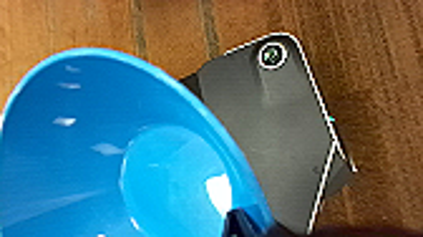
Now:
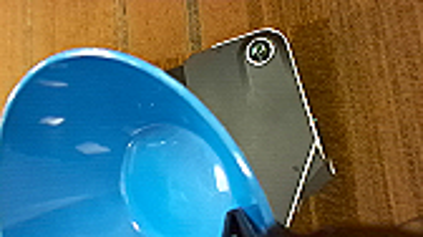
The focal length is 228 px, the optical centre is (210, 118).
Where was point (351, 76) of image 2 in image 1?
[402, 155]
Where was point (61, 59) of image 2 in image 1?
moved
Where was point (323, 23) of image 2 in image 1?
[365, 95]
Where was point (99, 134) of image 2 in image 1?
moved
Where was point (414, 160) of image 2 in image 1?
out of view
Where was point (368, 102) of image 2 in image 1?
out of view
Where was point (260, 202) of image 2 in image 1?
on the gripper
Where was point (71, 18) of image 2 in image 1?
hidden
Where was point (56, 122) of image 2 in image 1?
moved
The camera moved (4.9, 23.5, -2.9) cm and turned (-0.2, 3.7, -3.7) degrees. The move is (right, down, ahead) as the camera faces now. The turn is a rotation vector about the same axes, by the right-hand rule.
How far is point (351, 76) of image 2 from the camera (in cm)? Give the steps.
Match in image 1: (402, 155)
Lens distortion: small
Without the rotation = (402, 155) rotated by (0.2, -3.7, 3.7) degrees = (375, 164)
Disparity in y = 164 - 76 = 88 px
Pixels from centre = 164 - 118 = 46 px
Depth = (focal length * move down - pixels from centre * move ahead) / disparity = (228 * 23.5 - 46 * (-2.9)) / 88 = (5358 - (-133.4)) / 88 = 5491.4 / 88 = 62.4 cm
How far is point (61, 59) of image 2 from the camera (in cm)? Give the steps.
Match in image 1: it moved, so can't triangulate
Depth by eye ~ 12.2 cm
